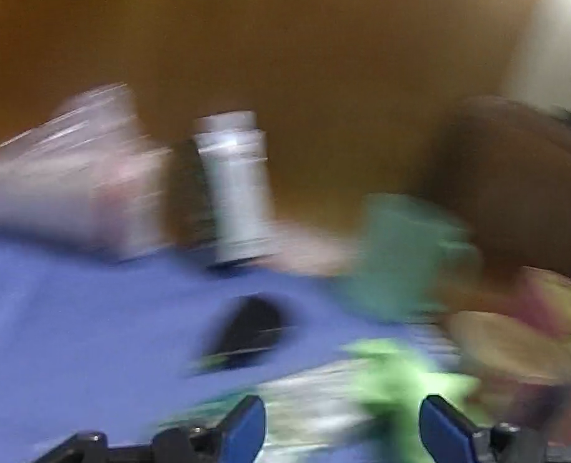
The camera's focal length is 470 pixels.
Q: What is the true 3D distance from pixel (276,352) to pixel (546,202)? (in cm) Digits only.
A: 37
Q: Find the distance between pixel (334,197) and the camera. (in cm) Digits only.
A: 48
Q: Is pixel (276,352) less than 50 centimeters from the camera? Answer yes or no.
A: yes
